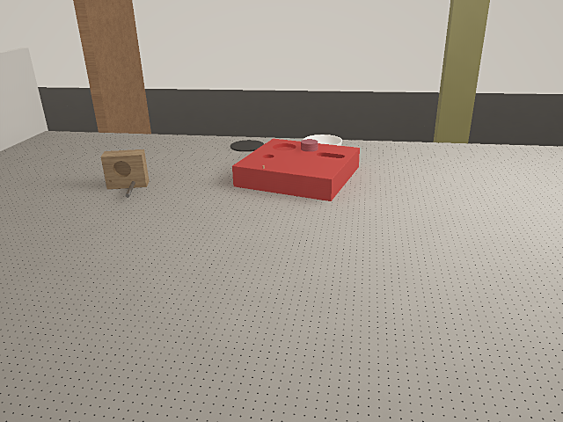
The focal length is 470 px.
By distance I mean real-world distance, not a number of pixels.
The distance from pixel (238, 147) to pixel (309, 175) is 36.4 centimeters.
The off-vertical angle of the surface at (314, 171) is 89 degrees.
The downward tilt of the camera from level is 25 degrees.
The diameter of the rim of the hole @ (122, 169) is 3.6 centimeters.
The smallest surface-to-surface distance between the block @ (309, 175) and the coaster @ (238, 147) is 6.7 centimeters.
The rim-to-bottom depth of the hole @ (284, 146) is 0.9 centimeters.
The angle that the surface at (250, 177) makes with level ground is 90 degrees.
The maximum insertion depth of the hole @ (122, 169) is 1.3 centimeters.
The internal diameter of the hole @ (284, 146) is 5.4 centimeters.
